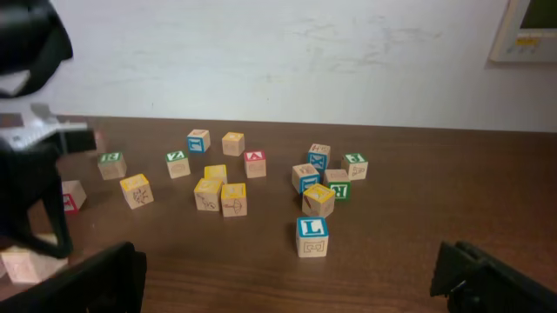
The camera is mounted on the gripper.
Hey, how wide's the cube seen at (232, 195), in m? Reply in plain English. Answer: About 0.030 m.
What would you say the width of the plain wooden block seen at (207, 188) is, in m? Reply in plain English. Answer: 0.032 m wide.
For this image, determine the depth of the plain wooden block seen at (207, 188). (Unit: m) Reply in plain English. Answer: About 0.366 m from the camera.
